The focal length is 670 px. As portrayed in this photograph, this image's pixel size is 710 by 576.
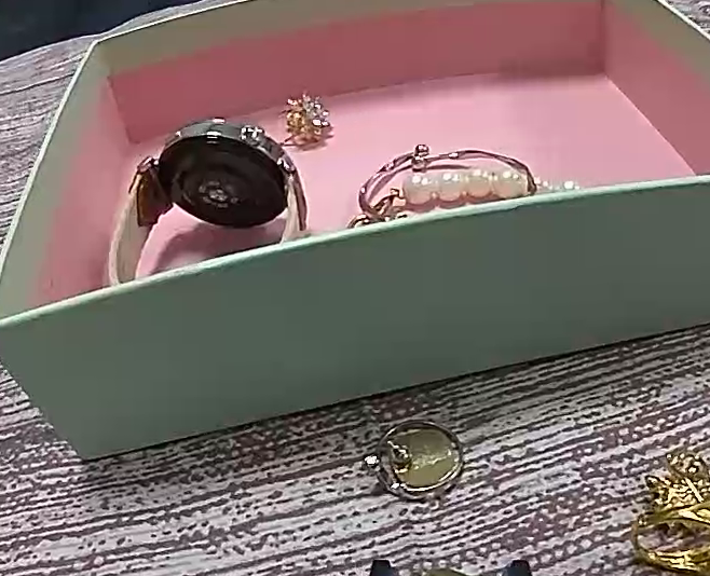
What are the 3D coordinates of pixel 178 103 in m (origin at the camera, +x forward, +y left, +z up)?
(0.242, 0.068, 0.072)

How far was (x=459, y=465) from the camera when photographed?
13.5 centimetres

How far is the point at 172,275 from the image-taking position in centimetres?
11.7

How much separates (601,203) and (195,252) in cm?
12.2

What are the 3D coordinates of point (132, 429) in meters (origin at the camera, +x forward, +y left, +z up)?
(0.143, 0.051, -0.030)

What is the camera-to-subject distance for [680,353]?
14.9cm

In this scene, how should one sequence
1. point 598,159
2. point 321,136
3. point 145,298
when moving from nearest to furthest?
point 145,298 → point 598,159 → point 321,136

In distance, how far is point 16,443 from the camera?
15.2cm

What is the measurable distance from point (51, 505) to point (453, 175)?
0.472 ft

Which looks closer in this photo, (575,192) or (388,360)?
(575,192)

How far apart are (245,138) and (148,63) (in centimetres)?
8.7

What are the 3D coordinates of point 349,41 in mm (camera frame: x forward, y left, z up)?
(238, 4, 93)

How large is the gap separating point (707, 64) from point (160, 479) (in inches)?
7.56

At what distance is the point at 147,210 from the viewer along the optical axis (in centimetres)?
18.7

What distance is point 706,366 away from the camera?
0.14 metres

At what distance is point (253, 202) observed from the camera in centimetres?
18.8

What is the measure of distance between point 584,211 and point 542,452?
5.2 centimetres

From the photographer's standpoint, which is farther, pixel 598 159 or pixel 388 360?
pixel 598 159

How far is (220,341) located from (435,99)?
0.15 m

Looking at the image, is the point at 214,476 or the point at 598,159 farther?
the point at 598,159

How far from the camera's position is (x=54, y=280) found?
15.5cm

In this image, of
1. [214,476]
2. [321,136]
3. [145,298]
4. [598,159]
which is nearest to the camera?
[145,298]

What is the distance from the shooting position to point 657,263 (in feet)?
0.44
